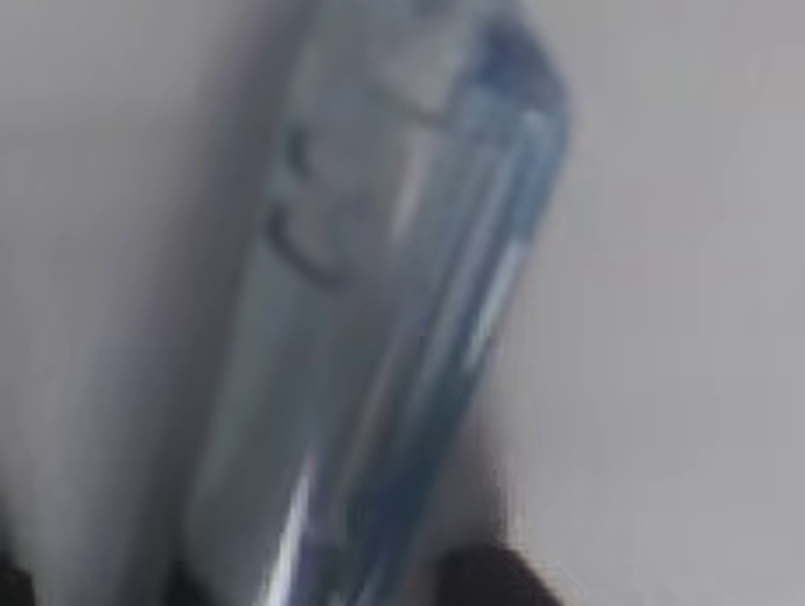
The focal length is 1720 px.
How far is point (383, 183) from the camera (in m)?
0.096
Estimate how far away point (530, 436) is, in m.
0.107
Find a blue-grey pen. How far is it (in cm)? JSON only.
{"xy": [425, 120], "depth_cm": 9.4}
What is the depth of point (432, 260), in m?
0.098
